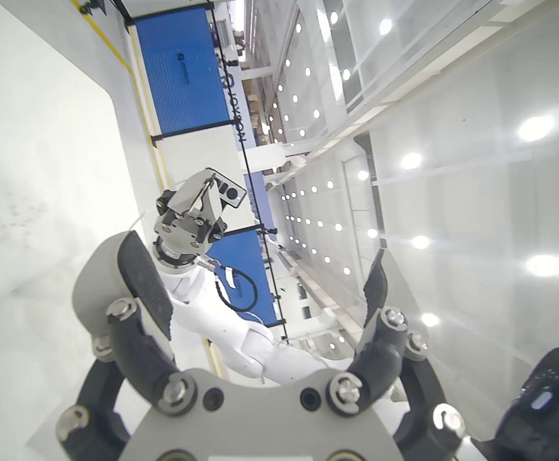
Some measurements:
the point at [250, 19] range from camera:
903.9 cm
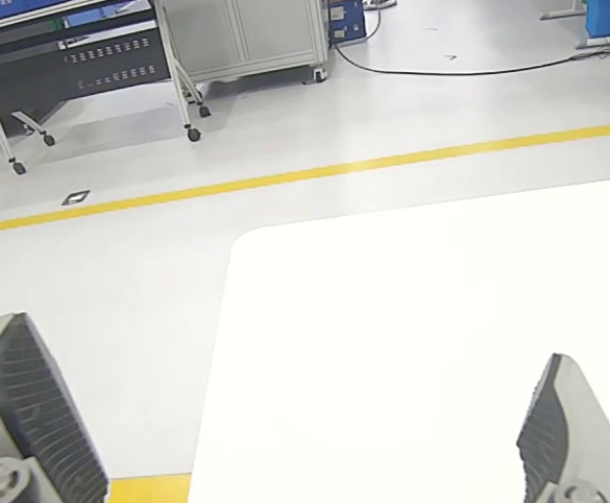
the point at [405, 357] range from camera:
36.6 cm
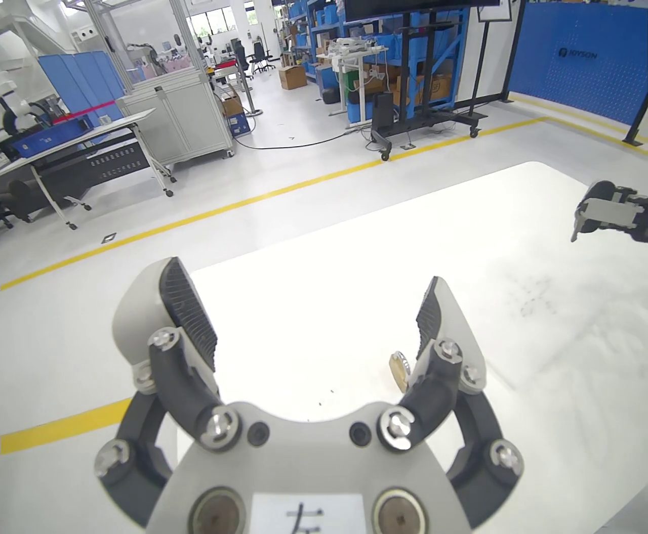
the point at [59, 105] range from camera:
399.7 cm
